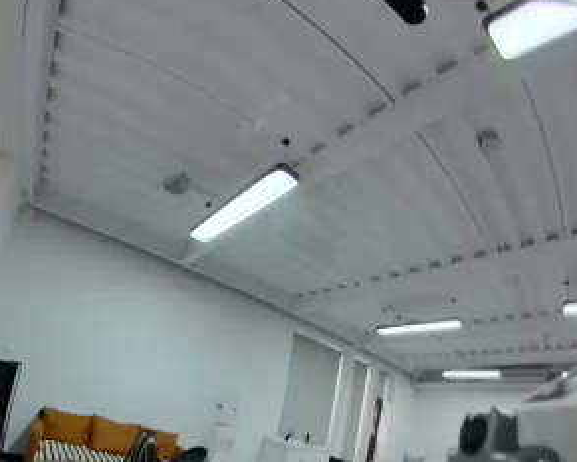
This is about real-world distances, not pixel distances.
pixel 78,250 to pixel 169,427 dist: 2.3 meters
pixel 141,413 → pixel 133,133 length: 2.8 meters
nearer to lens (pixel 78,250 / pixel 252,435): pixel 78,250
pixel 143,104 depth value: 2.0 meters
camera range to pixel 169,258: 3.4 meters
